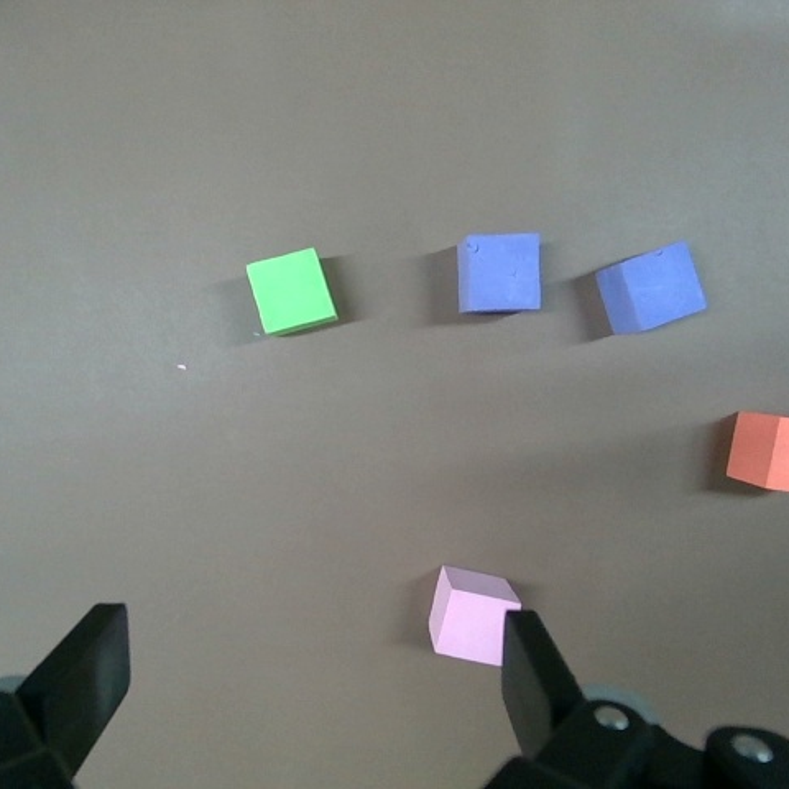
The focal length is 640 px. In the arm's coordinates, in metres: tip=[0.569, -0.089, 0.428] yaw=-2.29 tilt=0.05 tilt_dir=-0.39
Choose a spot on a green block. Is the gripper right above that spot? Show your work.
Green block: pixel (288, 283)
Going straight down, the gripper lands at: (353, 447)
Error right in the picture ≈ -0.049 m
Error up in the picture ≈ 0.144 m
Picture right, in the arm's axes = (cos(yaw), sin(yaw)) = (cos(-2.29), sin(-2.29)) = (-0.659, -0.752)
Picture up, in the arm's axes = (-sin(yaw), cos(yaw)) = (0.752, -0.659)
Move = error right × picture right + error up × picture up = -0.049 × (-0.659, -0.752) + 0.144 × (0.752, -0.659) = (0.141, -0.058) m
New position = tip + move = (0.569, -0.089) + (0.141, -0.058) = (0.710, -0.147) m
Distance to move = √(0.141² + (-0.058)²) = 0.152 m
Lined up (within 0.02 m)? 0.152 ≥ 0.02, so no
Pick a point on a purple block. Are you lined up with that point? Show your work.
Purple block: pixel (500, 267)
Going straight down, the gripper lands at: (353, 447)
Error right in the picture ≈ 0.125 m
Error up in the picture ≈ 0.155 m
Picture right, in the arm's axes = (cos(yaw), sin(yaw)) = (cos(-2.29), sin(-2.29)) = (-0.659, -0.752)
Picture up, in the arm's axes = (-sin(yaw), cos(yaw)) = (0.752, -0.659)
Move = error right × picture right + error up × picture up = 0.125 × (-0.659, -0.752) + 0.155 × (0.752, -0.659) = (0.034, -0.196) m
New position = tip + move = (0.569, -0.089) + (0.034, -0.196) = (0.603, -0.285) m
Distance to move = √(0.034² + (-0.196)²) = 0.199 m
Lined up (within 0.02 m)? 0.199 ≥ 0.02, so no
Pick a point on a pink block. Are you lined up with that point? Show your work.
Pink block: pixel (470, 604)
Going straight down, the gripper lands at: (353, 447)
Error right in the picture ≈ 0.098 m
Error up in the picture ≈ -0.129 m
Picture right, in the arm's axes = (cos(yaw), sin(yaw)) = (cos(-2.29), sin(-2.29)) = (-0.659, -0.752)
Picture up, in the arm's axes = (-sin(yaw), cos(yaw)) = (0.752, -0.659)
Move = error right × picture right + error up × picture up = 0.098 × (-0.659, -0.752) + (-0.129) × (0.752, -0.659) = (-0.162, 0.011) m
New position = tip + move = (0.569, -0.089) + (-0.162, 0.011) = (0.407, -0.078) m
Distance to move = √((-0.162)² + 0.011²) = 0.162 m
Lined up (within 0.02 m)? 0.162 ≥ 0.02, so no
